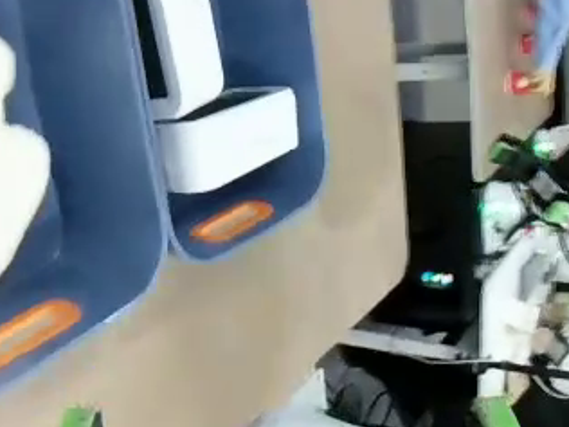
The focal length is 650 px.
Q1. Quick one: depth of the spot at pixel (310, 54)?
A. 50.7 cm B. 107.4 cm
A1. A

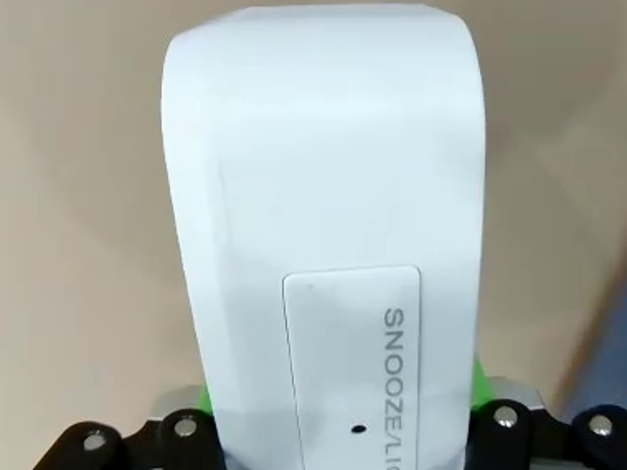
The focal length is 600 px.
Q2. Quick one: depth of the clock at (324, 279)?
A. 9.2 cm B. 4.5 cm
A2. A

